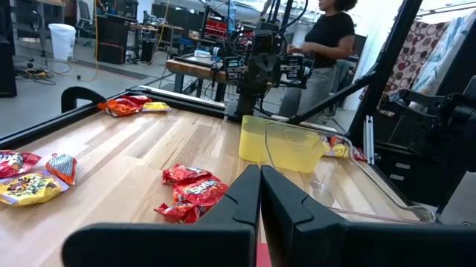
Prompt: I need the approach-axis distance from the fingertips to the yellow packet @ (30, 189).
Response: about 15.8 centimeters

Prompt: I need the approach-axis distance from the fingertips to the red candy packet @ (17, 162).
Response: about 20.1 centimeters

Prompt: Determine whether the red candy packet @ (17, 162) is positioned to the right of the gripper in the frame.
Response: no

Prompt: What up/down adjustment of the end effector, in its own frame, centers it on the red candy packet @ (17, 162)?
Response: 9.4 centimeters down

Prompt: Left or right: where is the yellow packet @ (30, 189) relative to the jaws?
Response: left

